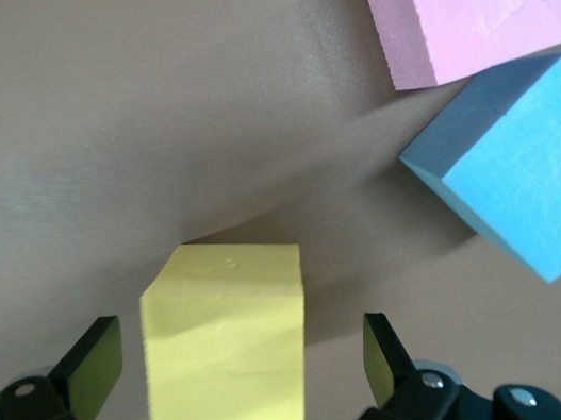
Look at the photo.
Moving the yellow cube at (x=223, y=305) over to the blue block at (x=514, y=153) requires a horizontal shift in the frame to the right.
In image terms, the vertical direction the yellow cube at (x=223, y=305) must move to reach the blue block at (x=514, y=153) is up.
